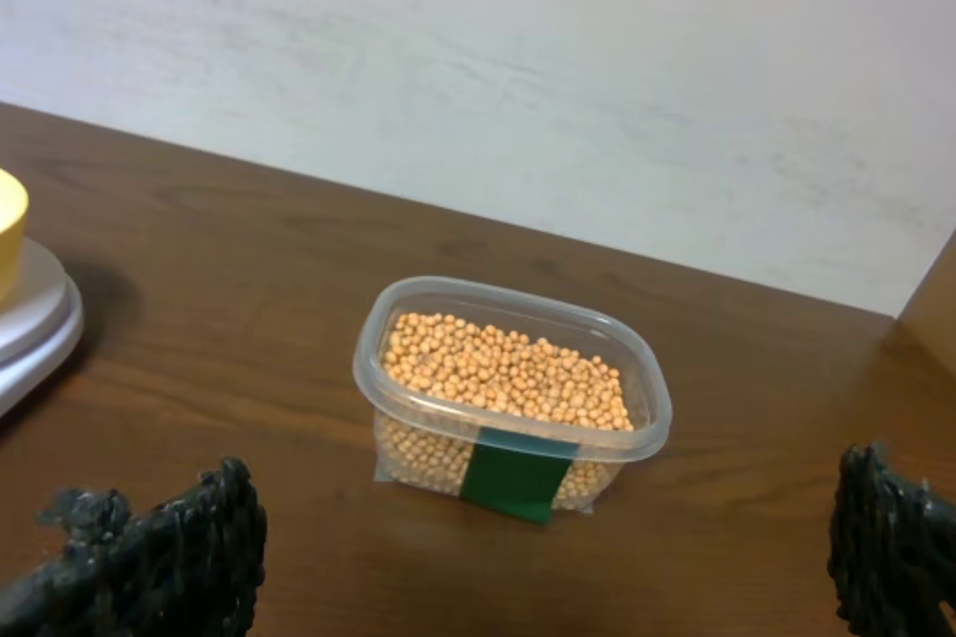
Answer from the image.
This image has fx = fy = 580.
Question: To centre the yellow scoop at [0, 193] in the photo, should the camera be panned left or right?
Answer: left

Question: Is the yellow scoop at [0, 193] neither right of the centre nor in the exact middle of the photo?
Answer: yes

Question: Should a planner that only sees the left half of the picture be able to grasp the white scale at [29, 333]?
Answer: yes

